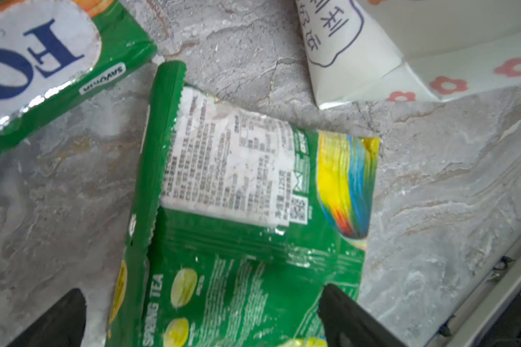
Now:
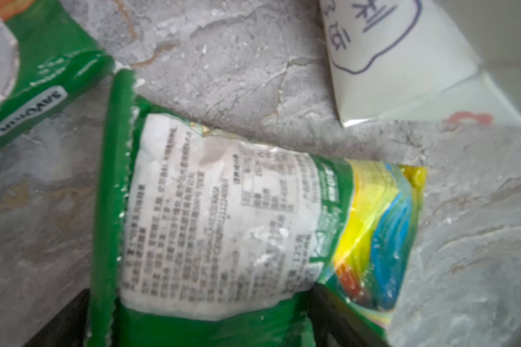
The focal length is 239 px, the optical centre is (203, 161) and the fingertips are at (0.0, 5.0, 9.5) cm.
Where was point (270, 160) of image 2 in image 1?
[260, 122]
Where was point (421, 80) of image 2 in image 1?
[368, 70]
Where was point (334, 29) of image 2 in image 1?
[309, 35]
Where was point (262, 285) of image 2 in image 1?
[255, 201]
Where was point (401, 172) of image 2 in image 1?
[359, 141]
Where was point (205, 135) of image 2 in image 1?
[217, 103]
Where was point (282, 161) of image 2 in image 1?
[268, 124]
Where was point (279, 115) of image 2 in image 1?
[270, 100]
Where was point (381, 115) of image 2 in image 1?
[345, 97]
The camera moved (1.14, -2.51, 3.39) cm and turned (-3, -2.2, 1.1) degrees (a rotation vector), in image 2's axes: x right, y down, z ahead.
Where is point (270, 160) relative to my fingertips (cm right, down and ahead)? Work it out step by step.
Match in image 1: (260, 122)
Lens distortion: small
Without the rotation = (260, 122) rotated by (3, 2.2, -1.1) degrees = (270, 107)
Disparity in y = 107 - 160 = -53 px
Pixels from centre = 107 - 161 = -54 px
Depth = (focal length · move down - pixels from centre · move ahead) / disparity = (239 · (-2.51) - (-54) · 3.39) / (-53) = (-599.89 - (-183.06)) / (-53) = -416.83 / (-53) = 7.9 cm
Right of the camera = (x - centre x) · depth / focal length = (270 - 203) · 7.9 / 239 = 2.2 cm
Down from the camera = (y - centre y) · depth / focal length = (160 - 161) · 7.9 / 239 = 0.0 cm
From the fingertips = (right, down, depth) - fingertips = (2.2, 0.0, 7.9) - (0.0, 5.0, 9.5) = (2.2, -5.0, -1.6) cm
Between the fingers? no
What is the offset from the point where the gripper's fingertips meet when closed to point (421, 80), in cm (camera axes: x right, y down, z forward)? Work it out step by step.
Match in image 1: (368, 70)
Lens distortion: small
Without the rotation = (368, 70) rotated by (3, 2.2, -1.1) degrees = (384, 49)
Disparity in x = 384 - 421 = -37 px
Pixels from centre = 384 - 203 = 181 px
Depth = (focal length · move right - pixels from centre · move ahead) / disparity = (239 · 1.14 - 181 · 3.39) / (-37) = (272.46 - 613.59) / (-37) = -341.13 / (-37) = 9.2 cm
Right of the camera = (x - centre x) · depth / focal length = (421 - 203) · 9.2 / 239 = 8.4 cm
Down from the camera = (y - centre y) · depth / focal length = (80 - 161) · 9.2 / 239 = -3.1 cm
From the fingertips = (right, down, depth) - fingertips = (8.4, -3.1, 9.2) - (0.0, 5.0, 9.5) = (8.4, -8.1, -0.3) cm
Between the fingers? no
